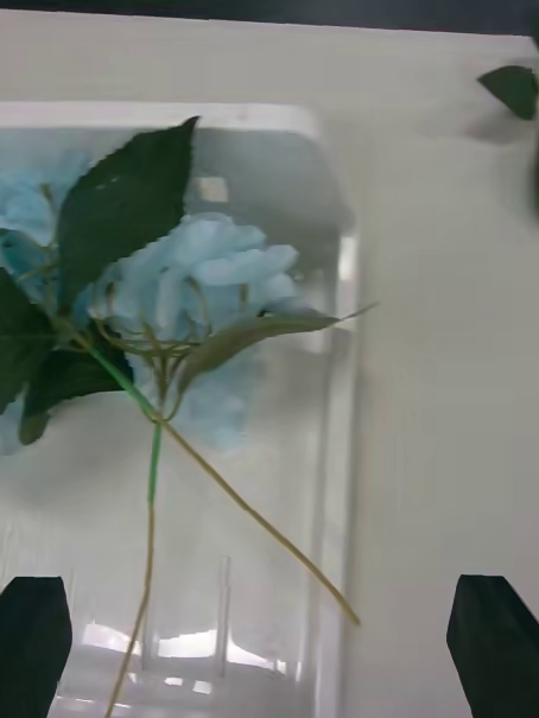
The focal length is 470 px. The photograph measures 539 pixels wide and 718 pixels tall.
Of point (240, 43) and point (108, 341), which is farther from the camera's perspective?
point (240, 43)

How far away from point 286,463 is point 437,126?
10.43 inches

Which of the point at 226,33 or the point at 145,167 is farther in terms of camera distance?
the point at 226,33

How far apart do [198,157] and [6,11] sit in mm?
291

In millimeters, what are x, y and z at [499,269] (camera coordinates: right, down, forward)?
(158, -62, 322)

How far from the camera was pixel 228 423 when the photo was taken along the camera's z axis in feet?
1.015

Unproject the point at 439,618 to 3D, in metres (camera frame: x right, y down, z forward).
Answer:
(0.108, 0.166, 0.295)

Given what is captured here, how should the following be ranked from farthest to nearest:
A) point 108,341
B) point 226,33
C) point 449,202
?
point 226,33, point 449,202, point 108,341

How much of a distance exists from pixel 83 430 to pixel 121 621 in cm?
12.7

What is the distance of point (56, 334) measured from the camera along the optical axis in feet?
0.789

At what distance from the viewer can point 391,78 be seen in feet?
1.132

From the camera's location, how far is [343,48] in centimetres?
35.0

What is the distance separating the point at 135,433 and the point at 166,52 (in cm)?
29.4

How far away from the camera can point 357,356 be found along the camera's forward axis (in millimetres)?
319

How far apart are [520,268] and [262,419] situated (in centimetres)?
20.5

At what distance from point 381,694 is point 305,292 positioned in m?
0.263

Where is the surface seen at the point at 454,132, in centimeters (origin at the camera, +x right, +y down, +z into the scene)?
(13.4, -16.5, 33.6)

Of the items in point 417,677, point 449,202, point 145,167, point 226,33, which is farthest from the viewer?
point 226,33

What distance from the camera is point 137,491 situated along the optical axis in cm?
31.0

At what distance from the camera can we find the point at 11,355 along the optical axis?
0.745 feet

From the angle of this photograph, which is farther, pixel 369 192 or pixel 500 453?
pixel 369 192

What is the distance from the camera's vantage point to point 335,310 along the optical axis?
0.291 m

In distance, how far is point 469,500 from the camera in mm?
303
